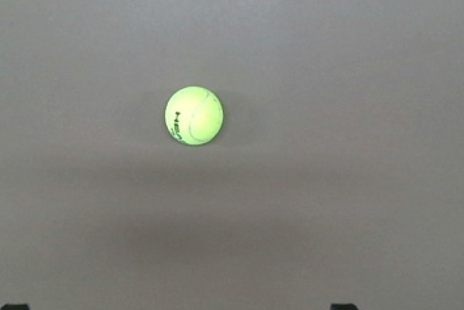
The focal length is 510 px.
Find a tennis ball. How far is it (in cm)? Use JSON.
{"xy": [193, 108], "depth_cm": 55.6}
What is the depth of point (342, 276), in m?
0.642
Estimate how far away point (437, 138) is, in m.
0.617
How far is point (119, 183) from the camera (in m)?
0.624
